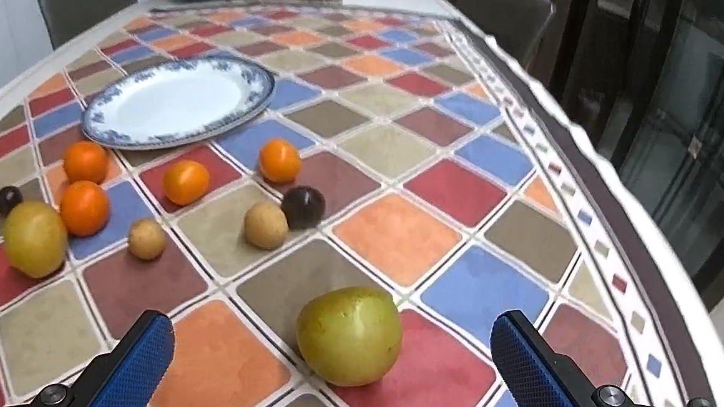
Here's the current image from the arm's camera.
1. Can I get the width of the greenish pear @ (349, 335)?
about 47 mm
